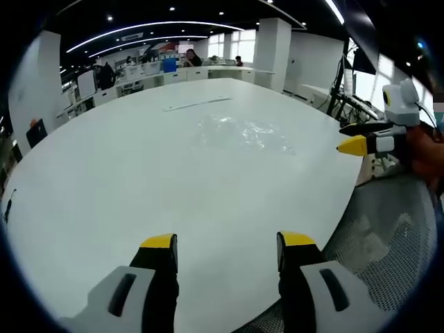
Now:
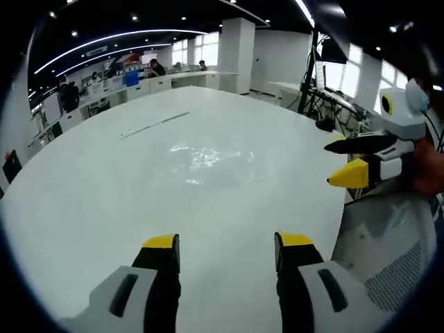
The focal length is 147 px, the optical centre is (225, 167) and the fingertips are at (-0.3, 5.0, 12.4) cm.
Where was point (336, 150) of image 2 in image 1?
[348, 132]
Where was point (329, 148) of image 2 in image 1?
[343, 132]
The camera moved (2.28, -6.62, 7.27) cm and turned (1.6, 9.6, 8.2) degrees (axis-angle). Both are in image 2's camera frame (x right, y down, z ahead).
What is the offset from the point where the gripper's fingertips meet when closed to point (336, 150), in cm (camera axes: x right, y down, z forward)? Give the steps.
Match in image 1: (348, 132)
Lens distortion: too large to triangulate
Estimated depth ≈ 19.5 cm
Right of the camera ≈ 18.9 cm
Down from the camera ≈ -3.0 cm
From the fingertips = (right, down, depth) - fingertips = (18.9, -3.0, 19.5) - (-0.3, 5.0, 12.4) = (19.2, -8.0, 7.1) cm
Between the fingers? no
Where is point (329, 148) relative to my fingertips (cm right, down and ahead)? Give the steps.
Match in image 1: (343, 132)
Lens distortion: too large to triangulate
Estimated depth ≈ 20.7 cm
Right of the camera ≈ 18.2 cm
Down from the camera ≈ -3.3 cm
From the fingertips = (right, down, depth) - fingertips = (18.2, -3.3, 20.7) - (-0.3, 5.0, 12.4) = (18.5, -8.3, 8.3) cm
Between the fingers? no
